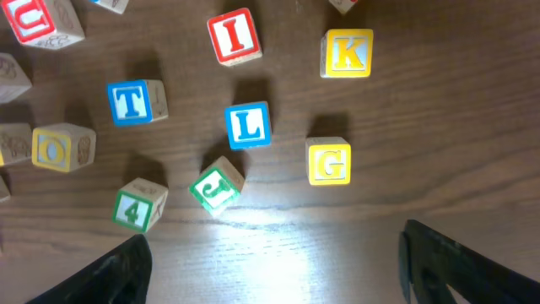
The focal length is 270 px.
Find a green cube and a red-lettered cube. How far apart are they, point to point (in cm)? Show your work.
Green cube: pixel (216, 188), depth ≈ 20.9 cm
Red-lettered cube: pixel (231, 26), depth ≈ 18.2 cm
Offset across the image ≈ 11.3 cm
Depth offset = 20.9 − 18.2 = 2.7 cm
Total distance = √(offset across the image² + depth offset²) = √(11.3² + 2.7²) = 11.6 cm
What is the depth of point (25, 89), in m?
0.23
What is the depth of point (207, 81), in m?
0.22
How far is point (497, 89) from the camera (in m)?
0.21
